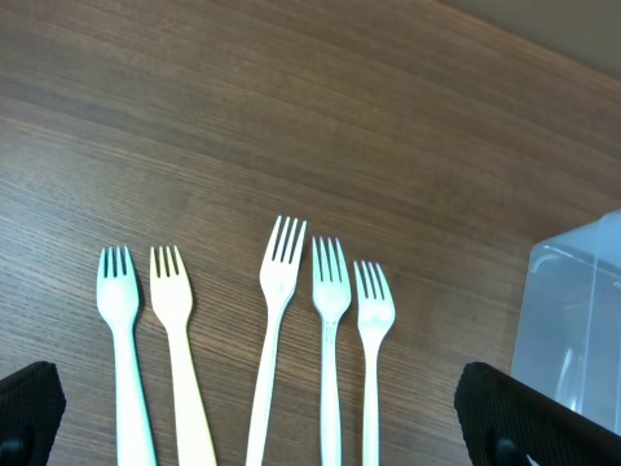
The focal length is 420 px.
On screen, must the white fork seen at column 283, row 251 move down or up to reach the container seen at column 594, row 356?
down
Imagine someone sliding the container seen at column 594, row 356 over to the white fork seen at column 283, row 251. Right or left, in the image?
left
